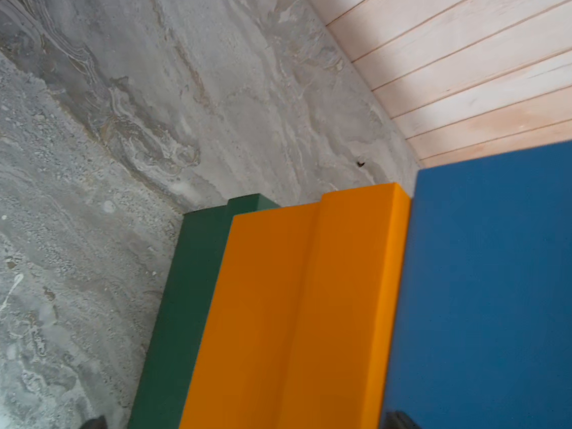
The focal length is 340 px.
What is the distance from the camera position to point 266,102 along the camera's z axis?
1.415 ft

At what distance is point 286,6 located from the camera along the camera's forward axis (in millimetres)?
474

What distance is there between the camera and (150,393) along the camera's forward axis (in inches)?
10.68

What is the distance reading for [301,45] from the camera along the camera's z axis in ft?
1.60

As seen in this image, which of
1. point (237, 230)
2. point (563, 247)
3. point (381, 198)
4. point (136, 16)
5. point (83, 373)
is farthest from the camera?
point (136, 16)

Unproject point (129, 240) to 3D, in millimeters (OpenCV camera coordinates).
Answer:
(-142, 23, 293)

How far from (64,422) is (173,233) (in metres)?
0.17

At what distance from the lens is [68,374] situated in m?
0.25

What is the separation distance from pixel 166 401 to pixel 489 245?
9.60 inches

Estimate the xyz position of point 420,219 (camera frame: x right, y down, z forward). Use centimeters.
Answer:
(5.9, 0.3, 16.0)

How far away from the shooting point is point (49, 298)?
0.24 metres

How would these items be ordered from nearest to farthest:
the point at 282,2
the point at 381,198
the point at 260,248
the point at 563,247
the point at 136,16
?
the point at 563,247
the point at 381,198
the point at 260,248
the point at 136,16
the point at 282,2

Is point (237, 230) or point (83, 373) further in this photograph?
point (83, 373)

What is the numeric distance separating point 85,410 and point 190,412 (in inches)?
4.96

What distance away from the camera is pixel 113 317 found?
0.909ft

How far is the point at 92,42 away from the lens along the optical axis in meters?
0.29

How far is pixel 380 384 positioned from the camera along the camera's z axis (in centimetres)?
13.9

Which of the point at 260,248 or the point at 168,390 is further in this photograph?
the point at 168,390

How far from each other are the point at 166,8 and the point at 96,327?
295 millimetres

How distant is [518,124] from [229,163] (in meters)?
0.56

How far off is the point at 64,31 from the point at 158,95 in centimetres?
8.8

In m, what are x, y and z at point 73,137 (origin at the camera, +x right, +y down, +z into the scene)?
(-0.177, -0.059, 0.268)
